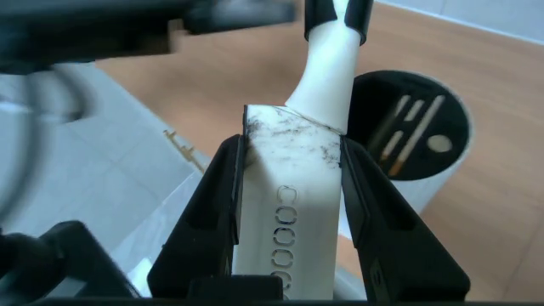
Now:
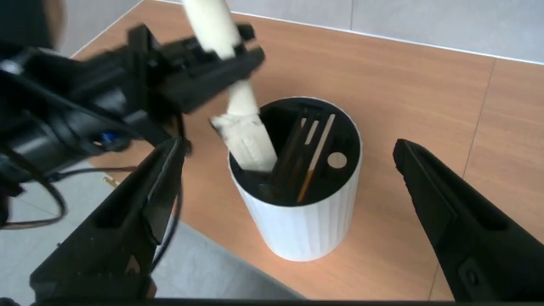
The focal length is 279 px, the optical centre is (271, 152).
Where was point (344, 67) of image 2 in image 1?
[426, 54]
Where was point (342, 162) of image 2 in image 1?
[447, 147]
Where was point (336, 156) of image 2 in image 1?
[439, 139]
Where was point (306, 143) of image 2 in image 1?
[405, 119]
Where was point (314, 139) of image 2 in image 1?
[416, 118]
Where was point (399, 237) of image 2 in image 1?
[467, 240]
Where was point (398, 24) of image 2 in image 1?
[501, 13]
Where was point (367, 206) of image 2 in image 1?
[435, 202]
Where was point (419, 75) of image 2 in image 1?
[514, 73]
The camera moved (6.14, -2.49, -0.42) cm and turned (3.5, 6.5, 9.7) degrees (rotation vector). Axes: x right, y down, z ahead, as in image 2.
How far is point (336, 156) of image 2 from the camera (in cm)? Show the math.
In image 1: (439, 139)
Lens distortion: small
Corrected for the turn = (439, 139) rotated by (-3.5, -6.5, -9.7) degrees = (395, 132)
Shift in x = 395 − 336 = 59 px
Pixels from centre = 395 − 271 = 124 px
Depth = (focal length × move right − pixels from centre × move ahead) / shift = (279 × 6.14 − 124 × (-0.42)) / 59 = (1713.06 − (-52.08)) / 59 = 1765.14 / 59 = 29.9 cm
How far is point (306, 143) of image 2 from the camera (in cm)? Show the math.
In image 1: (405, 119)
Lens distortion: small
Corrected for the turn = (405, 119) rotated by (-3.5, -6.5, -9.7) degrees = (362, 119)
Shift in x = 362 − 306 = 56 px
Pixels from centre = 362 − 271 = 91 px
Depth = (focal length × move right − pixels from centre × move ahead) / shift = (279 × 6.14 − 91 × (-0.42)) / 56 = (1713.06 − (-38.22)) / 56 = 1751.28 / 56 = 31.3 cm
